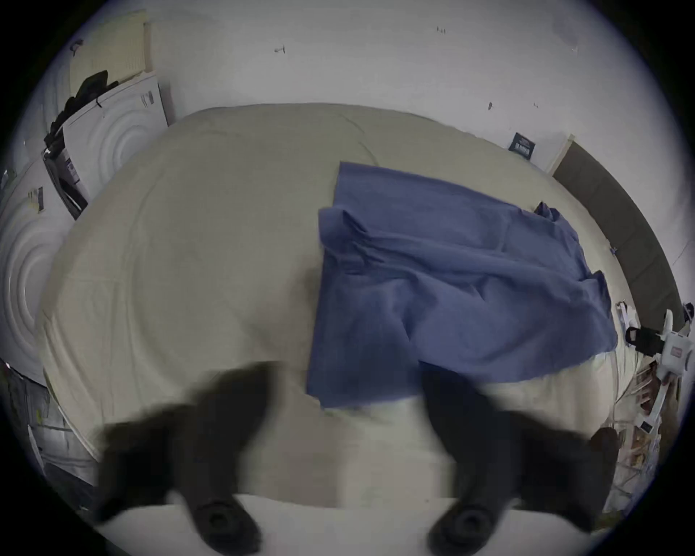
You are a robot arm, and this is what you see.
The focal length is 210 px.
> If you measured from the camera, would the point at (x=309, y=162) or the point at (x=430, y=258) be closer?
Between the point at (x=309, y=162) and the point at (x=430, y=258), the one that comes first in depth is the point at (x=430, y=258).
> If you measured from the camera, would the point at (x=235, y=343) or the point at (x=276, y=263) be closer?
Between the point at (x=235, y=343) and the point at (x=276, y=263), the one that comes first in depth is the point at (x=235, y=343).
> If you measured from the camera, would the point at (x=510, y=342) or the point at (x=393, y=441) be closer?
Between the point at (x=510, y=342) and the point at (x=393, y=441), the one that comes first in depth is the point at (x=393, y=441).
> How much distance separates the camera from the point at (x=271, y=303)?
The distance between the lens and the point at (x=271, y=303) is 16.5 cm.
